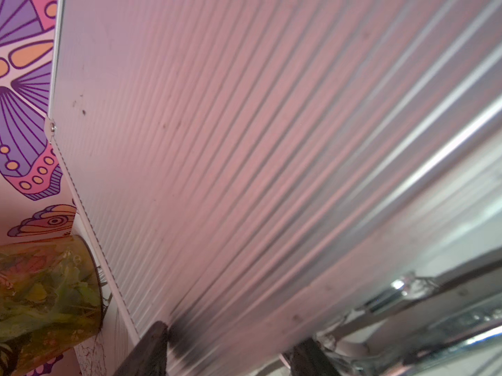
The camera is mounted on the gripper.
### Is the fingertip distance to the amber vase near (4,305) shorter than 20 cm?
no

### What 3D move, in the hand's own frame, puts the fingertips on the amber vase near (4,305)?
25.2 cm to the left, 12.7 cm down, 12.4 cm forward

